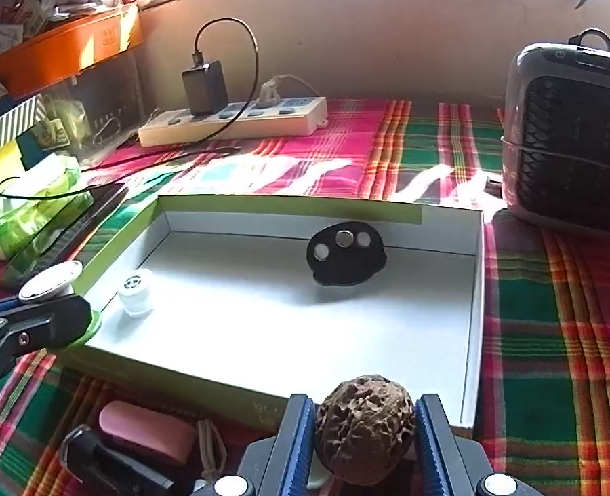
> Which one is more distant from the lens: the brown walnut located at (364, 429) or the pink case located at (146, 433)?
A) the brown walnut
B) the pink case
B)
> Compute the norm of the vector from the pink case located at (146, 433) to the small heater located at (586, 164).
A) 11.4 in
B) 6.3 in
A)
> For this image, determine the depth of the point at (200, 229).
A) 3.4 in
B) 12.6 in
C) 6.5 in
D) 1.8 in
B)
